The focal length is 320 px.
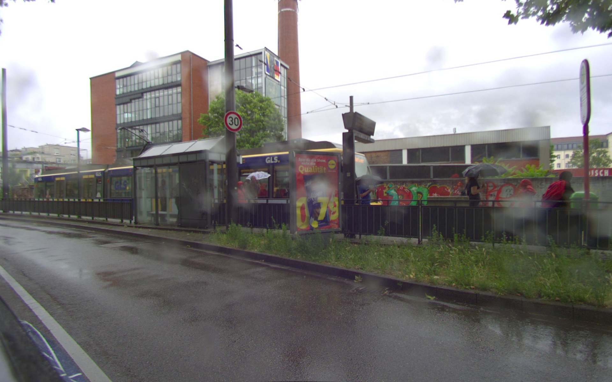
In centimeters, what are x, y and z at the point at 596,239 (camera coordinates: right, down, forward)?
(529, 87, 570)

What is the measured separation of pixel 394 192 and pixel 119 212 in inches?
515

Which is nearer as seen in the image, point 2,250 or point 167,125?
point 2,250

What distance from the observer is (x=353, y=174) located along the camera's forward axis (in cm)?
808

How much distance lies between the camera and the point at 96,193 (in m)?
19.6

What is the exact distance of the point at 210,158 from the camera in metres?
10.6

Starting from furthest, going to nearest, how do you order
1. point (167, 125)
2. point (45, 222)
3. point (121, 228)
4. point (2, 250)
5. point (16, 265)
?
point (167, 125) → point (45, 222) → point (121, 228) → point (2, 250) → point (16, 265)

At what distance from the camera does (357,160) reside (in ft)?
26.7

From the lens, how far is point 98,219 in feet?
50.7

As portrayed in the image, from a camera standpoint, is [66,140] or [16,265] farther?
[66,140]

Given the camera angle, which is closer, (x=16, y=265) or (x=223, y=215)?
(x=16, y=265)

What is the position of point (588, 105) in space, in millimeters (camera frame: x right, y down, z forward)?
(5260, -1511, 5826)

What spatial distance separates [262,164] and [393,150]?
1370cm

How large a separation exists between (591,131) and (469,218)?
8.35 feet

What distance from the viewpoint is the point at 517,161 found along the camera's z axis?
787 inches

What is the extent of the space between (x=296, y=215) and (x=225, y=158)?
513 centimetres

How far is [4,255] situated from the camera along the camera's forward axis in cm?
804

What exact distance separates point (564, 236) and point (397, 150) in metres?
17.7

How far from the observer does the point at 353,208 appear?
7.93 meters

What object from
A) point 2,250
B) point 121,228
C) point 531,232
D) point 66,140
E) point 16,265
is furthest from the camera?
point 66,140

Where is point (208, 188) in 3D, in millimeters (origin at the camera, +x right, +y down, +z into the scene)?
(-3071, -56, 10506)

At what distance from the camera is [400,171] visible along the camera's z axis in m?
16.9

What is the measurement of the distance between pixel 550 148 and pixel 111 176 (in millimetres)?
26371
